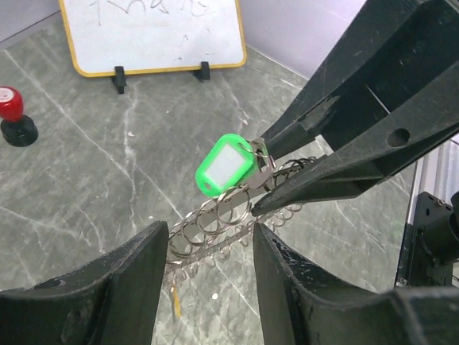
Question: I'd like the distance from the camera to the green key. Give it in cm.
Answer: 16.1 cm

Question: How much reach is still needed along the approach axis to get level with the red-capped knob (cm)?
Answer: 23.0 cm

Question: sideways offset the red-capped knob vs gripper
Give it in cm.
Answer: left: 25.9 cm

